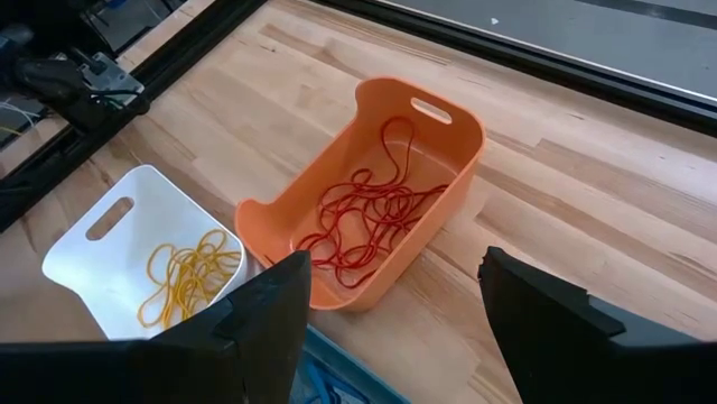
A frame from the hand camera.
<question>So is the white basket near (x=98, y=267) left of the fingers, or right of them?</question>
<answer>Left!</answer>
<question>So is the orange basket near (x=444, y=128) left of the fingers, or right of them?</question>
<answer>Right!</answer>
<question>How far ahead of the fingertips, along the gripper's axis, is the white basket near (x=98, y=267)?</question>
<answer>Roughly 24.4 centimetres.</answer>
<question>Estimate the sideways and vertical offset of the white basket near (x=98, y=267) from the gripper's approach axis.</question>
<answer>Move 30.1 centimetres to the left and 14.7 centimetres down.</answer>
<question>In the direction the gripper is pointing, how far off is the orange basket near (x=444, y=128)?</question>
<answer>24.7 centimetres from the fingertips.</answer>
